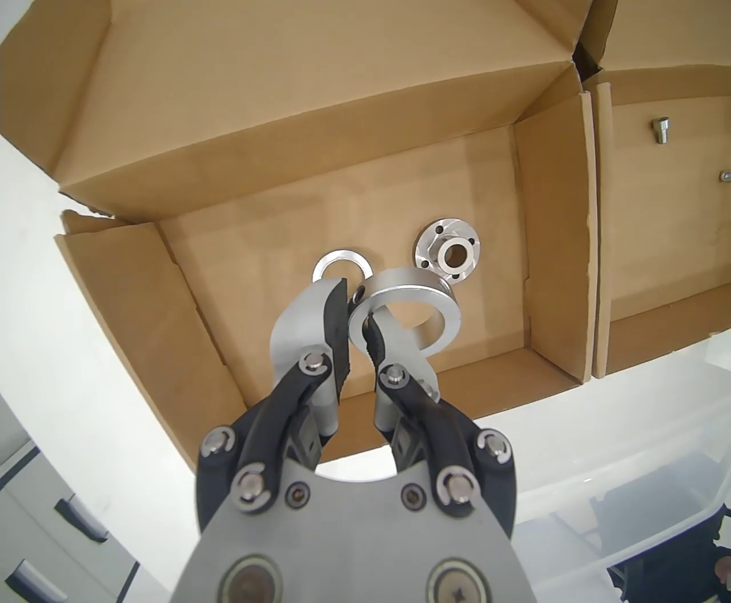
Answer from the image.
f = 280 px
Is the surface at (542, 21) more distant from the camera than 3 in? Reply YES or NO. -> YES.
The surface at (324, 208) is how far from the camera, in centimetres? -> Close to 21.5 cm.
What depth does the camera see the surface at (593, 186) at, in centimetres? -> 16.4 cm.
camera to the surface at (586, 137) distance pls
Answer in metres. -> 0.155 m from the camera.
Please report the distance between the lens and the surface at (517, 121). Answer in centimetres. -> Roughly 20.1 cm from the viewpoint.
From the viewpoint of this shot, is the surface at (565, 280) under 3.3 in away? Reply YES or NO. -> NO.
